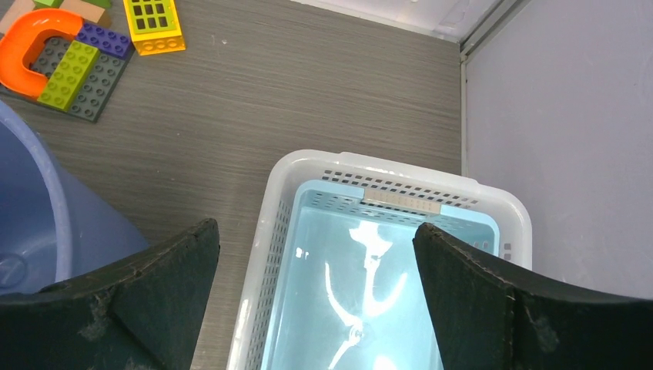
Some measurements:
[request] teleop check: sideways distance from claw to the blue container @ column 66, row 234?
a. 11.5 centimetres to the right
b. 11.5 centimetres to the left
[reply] b
